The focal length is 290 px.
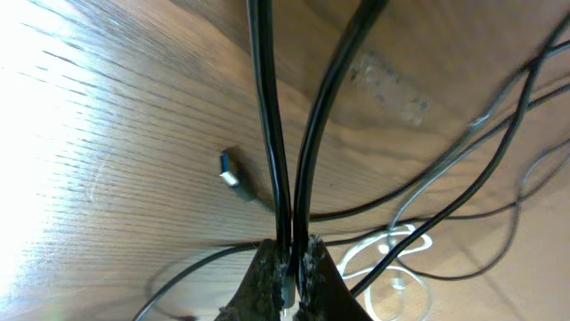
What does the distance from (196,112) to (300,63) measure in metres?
0.050

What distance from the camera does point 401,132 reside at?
0.626 ft

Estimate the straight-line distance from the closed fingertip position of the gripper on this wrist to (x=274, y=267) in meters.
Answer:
0.024

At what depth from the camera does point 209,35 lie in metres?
0.104

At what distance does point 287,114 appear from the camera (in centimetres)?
14.3

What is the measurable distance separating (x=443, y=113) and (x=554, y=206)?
0.458m

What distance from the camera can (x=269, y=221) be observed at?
0.214 m

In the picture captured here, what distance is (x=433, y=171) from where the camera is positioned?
0.251m

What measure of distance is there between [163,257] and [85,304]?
7.2 cm

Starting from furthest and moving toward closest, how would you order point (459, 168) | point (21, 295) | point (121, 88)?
point (459, 168)
point (21, 295)
point (121, 88)

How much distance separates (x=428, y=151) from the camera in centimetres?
22.2

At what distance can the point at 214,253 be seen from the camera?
0.220m

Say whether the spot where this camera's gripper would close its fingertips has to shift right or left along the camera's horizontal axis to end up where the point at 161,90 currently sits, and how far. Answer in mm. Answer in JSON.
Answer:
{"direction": "left", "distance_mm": 47}

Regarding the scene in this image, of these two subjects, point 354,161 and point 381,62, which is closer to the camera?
point 381,62

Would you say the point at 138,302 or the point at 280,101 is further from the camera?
the point at 138,302

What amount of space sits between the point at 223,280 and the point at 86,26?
9.00 inches

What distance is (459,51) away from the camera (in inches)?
6.07

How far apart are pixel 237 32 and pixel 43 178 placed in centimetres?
10.3

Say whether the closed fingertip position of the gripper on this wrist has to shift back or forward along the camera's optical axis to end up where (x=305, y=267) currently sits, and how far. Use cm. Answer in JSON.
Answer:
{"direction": "back", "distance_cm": 2.3}

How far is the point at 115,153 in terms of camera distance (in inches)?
4.94

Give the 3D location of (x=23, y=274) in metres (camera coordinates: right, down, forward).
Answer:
(-0.146, 0.065, 0.162)

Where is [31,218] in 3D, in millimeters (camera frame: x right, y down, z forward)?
(-118, 28, 135)

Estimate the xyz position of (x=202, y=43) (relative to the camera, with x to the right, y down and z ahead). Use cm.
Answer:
(-2.9, -4.2, 10.5)

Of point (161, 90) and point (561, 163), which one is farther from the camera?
point (561, 163)

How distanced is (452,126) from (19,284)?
0.295 meters

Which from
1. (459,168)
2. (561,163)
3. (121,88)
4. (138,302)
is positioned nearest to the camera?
(121,88)

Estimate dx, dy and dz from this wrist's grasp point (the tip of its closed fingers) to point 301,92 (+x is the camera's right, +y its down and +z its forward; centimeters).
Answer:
(0.9, -6.7, 4.2)
